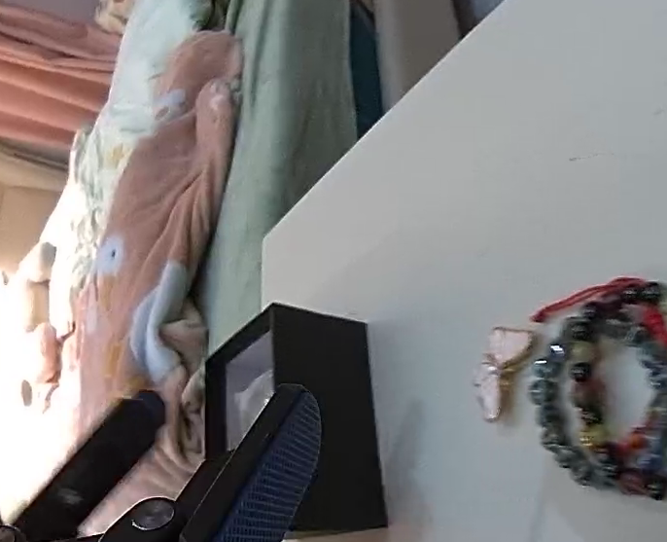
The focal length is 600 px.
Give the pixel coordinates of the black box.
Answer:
(328, 423)

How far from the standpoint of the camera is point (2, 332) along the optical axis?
1754mm

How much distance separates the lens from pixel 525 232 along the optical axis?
244 mm

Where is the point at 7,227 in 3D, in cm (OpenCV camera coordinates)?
(-143.4, -15.6, 231.4)

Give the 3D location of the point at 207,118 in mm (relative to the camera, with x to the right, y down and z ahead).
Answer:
(-164, -184, 725)

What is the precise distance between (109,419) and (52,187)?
8.634 ft

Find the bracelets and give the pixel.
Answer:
(622, 394)

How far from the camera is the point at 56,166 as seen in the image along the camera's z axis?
8.139 ft

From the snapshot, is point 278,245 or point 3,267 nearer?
point 278,245

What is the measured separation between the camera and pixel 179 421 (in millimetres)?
540

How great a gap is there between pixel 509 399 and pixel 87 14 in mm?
2361

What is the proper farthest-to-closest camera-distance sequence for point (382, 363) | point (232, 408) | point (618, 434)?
point (232, 408) > point (382, 363) > point (618, 434)

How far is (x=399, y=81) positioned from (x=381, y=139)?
1.378 ft

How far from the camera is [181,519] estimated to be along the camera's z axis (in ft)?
0.276

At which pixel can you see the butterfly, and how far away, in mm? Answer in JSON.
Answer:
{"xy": [502, 368], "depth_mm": 239}

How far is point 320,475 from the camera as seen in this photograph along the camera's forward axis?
281 mm

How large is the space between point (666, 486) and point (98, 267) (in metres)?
0.728

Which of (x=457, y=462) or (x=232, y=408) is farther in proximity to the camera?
(x=232, y=408)

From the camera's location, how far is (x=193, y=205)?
0.652 meters

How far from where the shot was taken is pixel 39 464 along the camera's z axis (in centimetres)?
169.6
